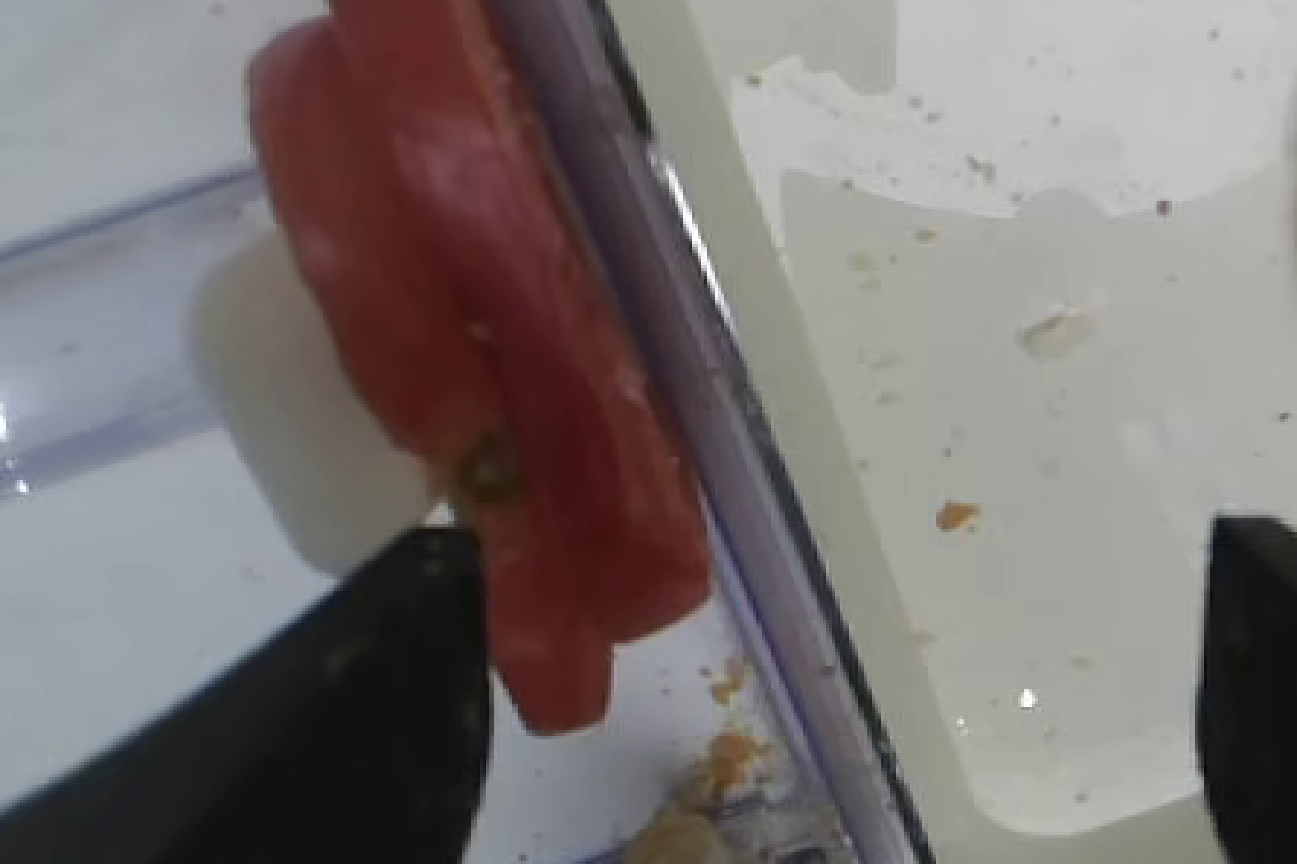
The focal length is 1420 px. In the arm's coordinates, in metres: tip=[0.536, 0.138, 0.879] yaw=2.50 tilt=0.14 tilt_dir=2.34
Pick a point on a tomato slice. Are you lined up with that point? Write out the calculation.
Tomato slice: pixel (617, 496)
Where the gripper would land: (746, 236)
Gap right in the picture ~ -0.020 m
Gap up in the picture ~ -0.005 m
Picture right, in the arm's axes = (cos(yaw), sin(yaw)) = (cos(2.50), sin(2.50)) = (-0.801, 0.598)
Picture up, in the arm's axes = (-sin(yaw), cos(yaw)) = (-0.598, -0.801)
Move = gap right * picture right + gap up * picture up = -0.020 * (-0.801, 0.598) + (-0.005) * (-0.598, -0.801) = (0.019, -0.008) m
Target = tip + move = (0.536, 0.138) + (0.019, -0.008) = (0.555, 0.130) m
Distance to move = sqrt(0.019**2 + (-0.008)**2) = 0.021 m
Lined up (within 0.02 m)? 0.021 >= 0.02, so no
